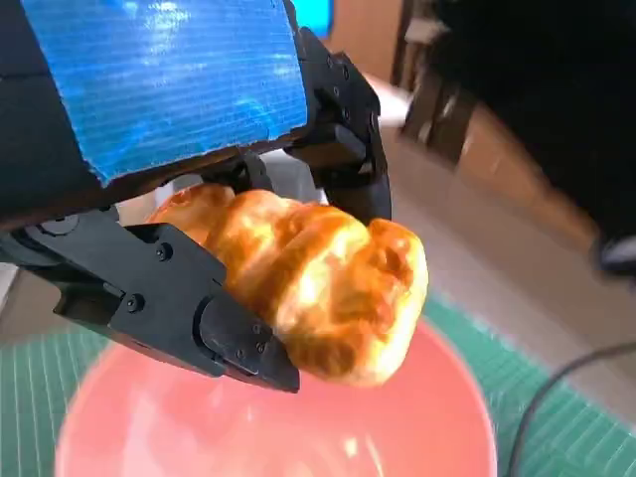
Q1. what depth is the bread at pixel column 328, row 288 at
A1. 11 centimeters

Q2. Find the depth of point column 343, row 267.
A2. 12 centimeters

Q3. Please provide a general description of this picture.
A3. A black robotic gripper with blue tape on it holds a golden-brown piece of bread above a pink bowl on a green surface.

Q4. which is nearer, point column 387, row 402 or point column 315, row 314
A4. point column 315, row 314

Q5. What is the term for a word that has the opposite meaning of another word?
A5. Such a word is called an antonym.

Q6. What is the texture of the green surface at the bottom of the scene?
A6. Ribbed, with parallel lines

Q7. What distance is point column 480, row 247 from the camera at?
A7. 194 centimeters

